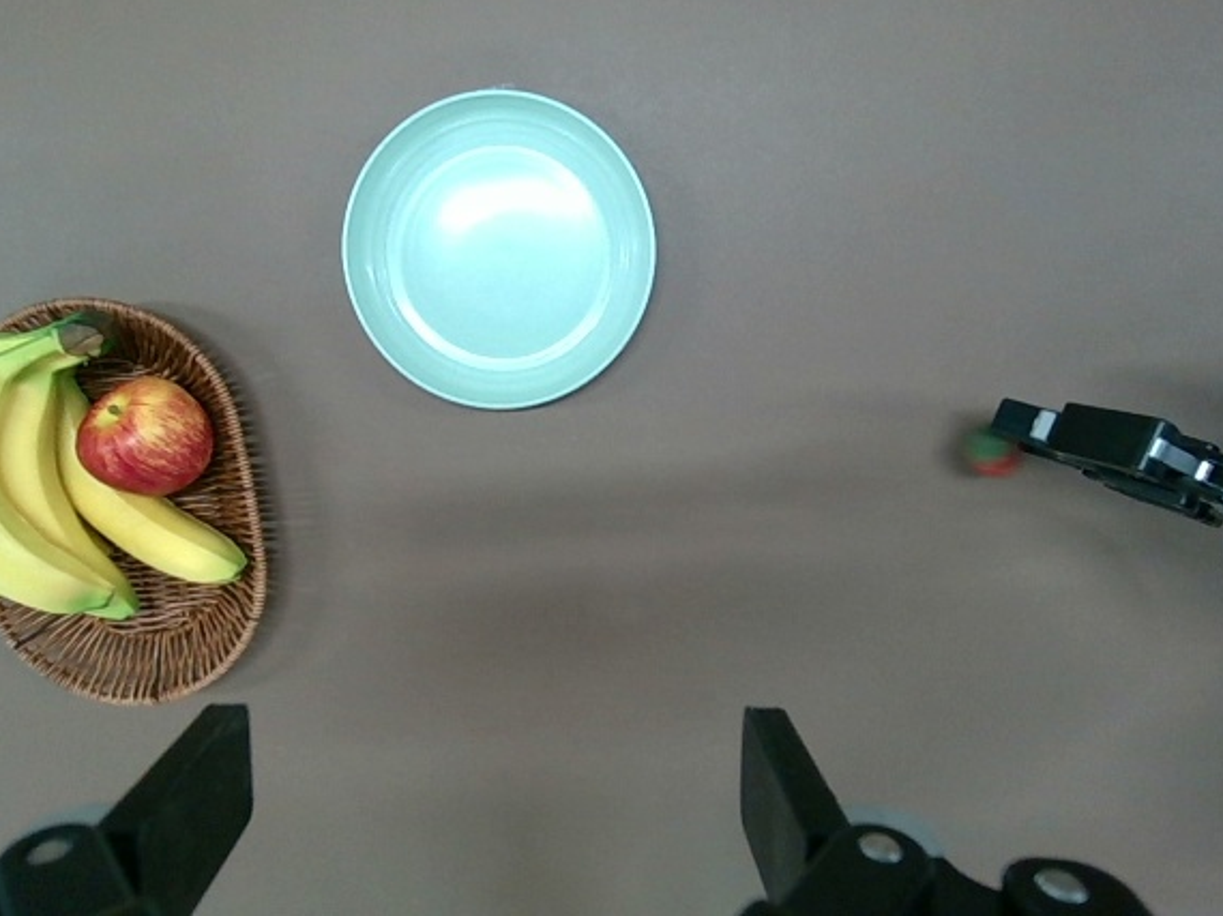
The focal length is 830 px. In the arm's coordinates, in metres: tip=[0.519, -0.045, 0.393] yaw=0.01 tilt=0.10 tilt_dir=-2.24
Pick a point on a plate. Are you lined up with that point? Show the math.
Plate: pixel (498, 228)
Going straight down, the gripper lands at: (573, 404)
Offset right in the image ≈ -0.047 m
Offset up in the image ≈ 0.116 m
Image right, in the arm's axes = (cos(yaw), sin(yaw)) = (cos(0.01), sin(0.01)) = (1.000, 0.010)
Image up, in the arm's axes = (-sin(yaw), cos(yaw)) = (-0.010, 1.000)
Move = offset right × image right + offset up × image up = -0.047 × (1.000, 0.010) + 0.116 × (-0.010, 1.000) = (-0.048, 0.116) m
Target = tip + move = (0.519, -0.045) + (-0.048, 0.116) = (0.471, 0.071) m
Distance to move = √((-0.048)² + 0.116²) = 0.126 m
Lined up (within 0.02 m)? 0.126 ≥ 0.02, so no
